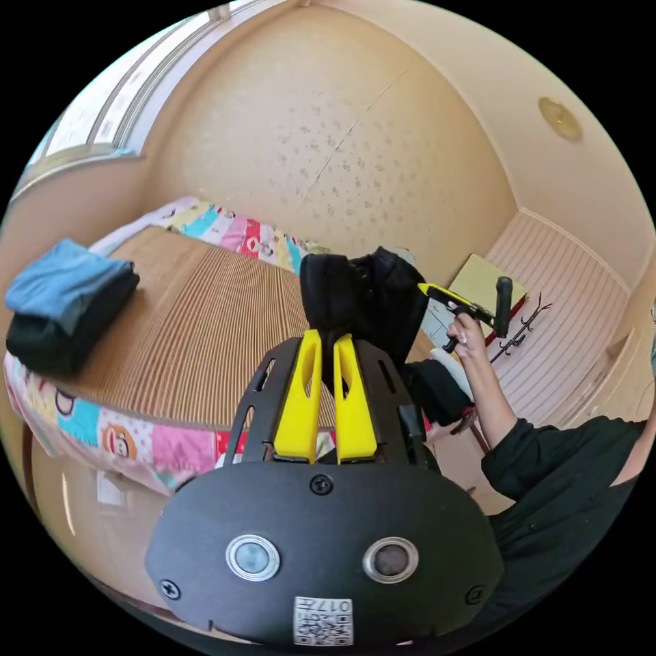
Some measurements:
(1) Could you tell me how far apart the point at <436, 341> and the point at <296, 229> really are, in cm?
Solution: 213.9 cm.
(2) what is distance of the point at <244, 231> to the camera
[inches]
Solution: 43.4 in.
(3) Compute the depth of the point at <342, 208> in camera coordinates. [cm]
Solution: 152.9 cm.
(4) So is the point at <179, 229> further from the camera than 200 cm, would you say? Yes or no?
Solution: No.
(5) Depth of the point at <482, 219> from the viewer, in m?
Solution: 1.831 m.
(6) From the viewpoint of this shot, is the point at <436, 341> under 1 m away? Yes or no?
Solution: No.
